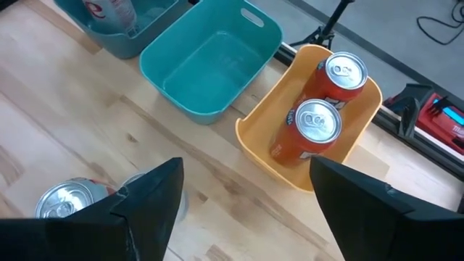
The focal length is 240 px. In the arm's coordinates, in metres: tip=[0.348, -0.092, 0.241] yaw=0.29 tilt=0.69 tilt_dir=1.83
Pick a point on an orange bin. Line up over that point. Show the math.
Orange bin: at (258, 145)
Going straight down, the gripper lands at: (232, 198)
Error right in the picture: about 0.042 m
Error up in the picture: about 0.084 m
Picture right, in the arm's axes = (cos(yaw), sin(yaw)) = (cos(0.29), sin(0.29)) = (0.958, 0.286)
Picture up, in the arm's axes = (-sin(yaw), cos(yaw)) = (-0.286, 0.958)
Move = error right * picture right + error up * picture up = 0.042 * (0.958, 0.286) + 0.084 * (-0.286, 0.958) = (0.016, 0.092) m
New position = tip + move = (0.348, -0.092) + (0.016, 0.092) = (0.364, 0.000) m
Distance to move = sqrt(0.016^2 + 0.092^2) = 0.093 m
Lined up before the move (within 0.02 m)? 0.093 >= 0.02, so no
